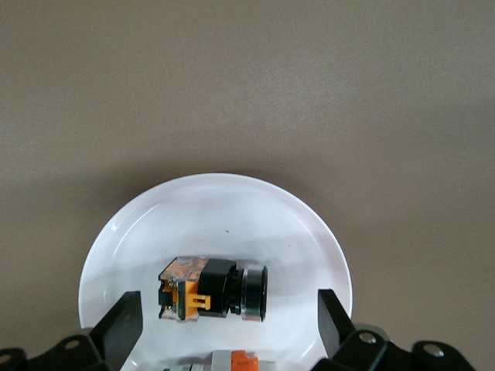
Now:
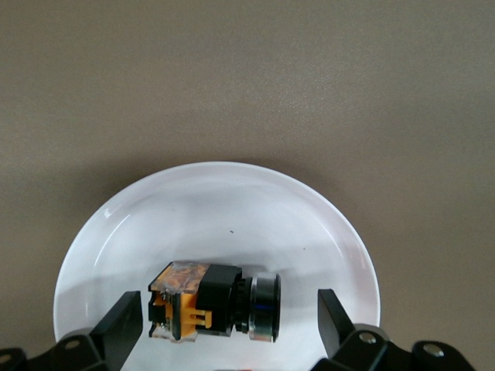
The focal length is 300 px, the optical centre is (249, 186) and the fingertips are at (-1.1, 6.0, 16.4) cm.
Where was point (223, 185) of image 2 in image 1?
[219, 192]
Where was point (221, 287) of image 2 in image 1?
[218, 276]
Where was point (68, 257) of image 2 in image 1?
[90, 254]
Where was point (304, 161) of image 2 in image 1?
[287, 171]
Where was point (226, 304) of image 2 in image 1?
[222, 290]
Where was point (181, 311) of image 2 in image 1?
[185, 296]
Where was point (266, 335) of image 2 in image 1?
[255, 315]
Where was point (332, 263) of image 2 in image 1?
[313, 258]
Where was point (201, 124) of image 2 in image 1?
[201, 141]
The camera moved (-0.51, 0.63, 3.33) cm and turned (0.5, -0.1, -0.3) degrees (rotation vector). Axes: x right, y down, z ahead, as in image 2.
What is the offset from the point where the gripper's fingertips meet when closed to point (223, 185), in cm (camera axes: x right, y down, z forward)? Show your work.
Same point in image 1: (219, 192)
Lens distortion: small
With the camera's turn undone = (219, 192) rotated by (-0.5, 0.1, 0.3) degrees = (219, 194)
Disparity in y = 194 − 185 = 9 px, too small to triangulate
Estimated depth ≈ 17.2 cm
Right of the camera = (x − centre x) × depth ÷ focal length = (223 − 249) × 17.2 ÷ 300 = -1.5 cm
Down from the camera = (y − centre y) × depth ÷ focal length = (185 − 186) × 17.2 ÷ 300 = -0.1 cm
From the fingertips = (right, down, depth) − fingertips = (-1.5, -0.1, 17.2) − (-1.1, 6.0, 16.4) = (-0.4, -6.1, 0.8) cm
Between the fingers? no
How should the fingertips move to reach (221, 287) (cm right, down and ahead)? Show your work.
Same point in image 1: (218, 276)
Lens distortion: small
With the camera's turn undone = (218, 276) rotated by (-0.5, 0.1, 0.3) degrees = (218, 279)
Disparity in y = 279 − 287 = -8 px, too small to triangulate
Estimated depth ≈ 15.3 cm
Right of the camera = (x − centre x) × depth ÷ focal length = (221 − 249) × 15.3 ÷ 300 = -1.4 cm
Down from the camera = (y − centre y) × depth ÷ focal length = (287 − 186) × 15.3 ÷ 300 = 5.2 cm
From the fingertips = (right, down, depth) − fingertips = (-1.4, 5.2, 15.3) − (-1.1, 6.0, 16.4) = (-0.3, -0.8, -1.1) cm
Between the fingers? yes
